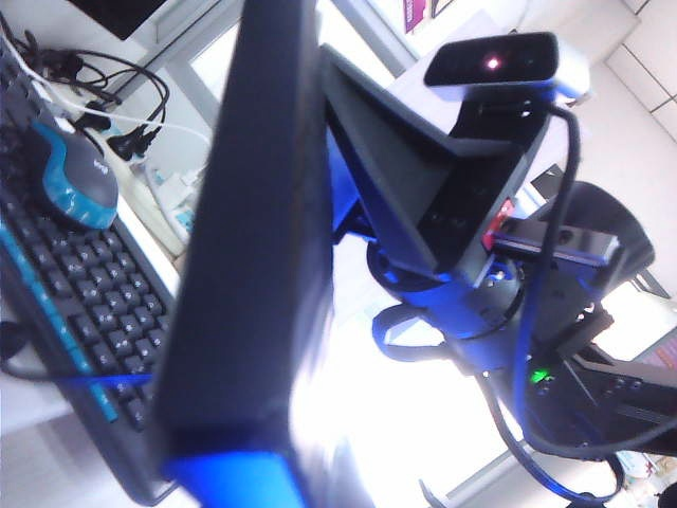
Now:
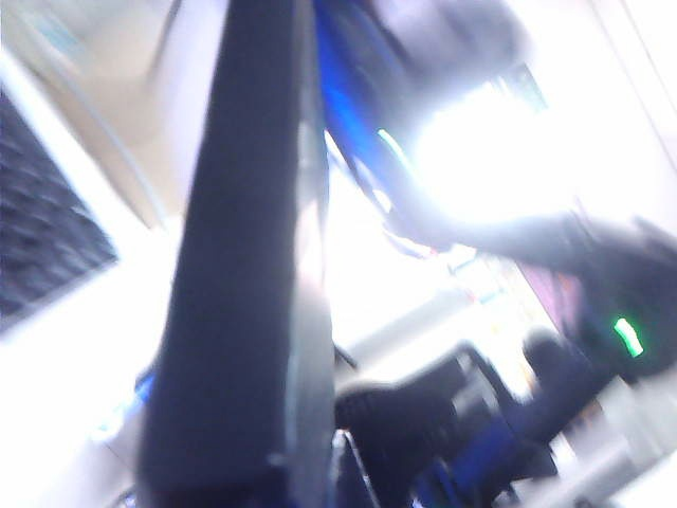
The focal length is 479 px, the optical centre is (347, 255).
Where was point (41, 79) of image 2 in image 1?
[172, 253]
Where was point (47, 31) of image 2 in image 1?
[178, 215]
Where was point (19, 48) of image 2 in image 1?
[156, 230]
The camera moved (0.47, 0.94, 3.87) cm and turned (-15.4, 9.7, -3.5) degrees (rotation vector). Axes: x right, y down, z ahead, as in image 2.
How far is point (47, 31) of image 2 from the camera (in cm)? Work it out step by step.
Match in image 1: (178, 215)
Lens distortion: small
With the camera's turn undone = (178, 215) rotated by (15.4, -9.7, 3.5) degrees = (72, 54)
Disparity in x = 72 - 47 = 25 px
Pixels from centre = 72 - 347 = -275 px
Depth = (focal length · move right - pixels from centre · move ahead) / disparity = (479 · 0.47 - (-275) · 3.87) / 25 = (225.13 - (-1064.25)) / 25 = 1289.38 / 25 = 51.6 cm
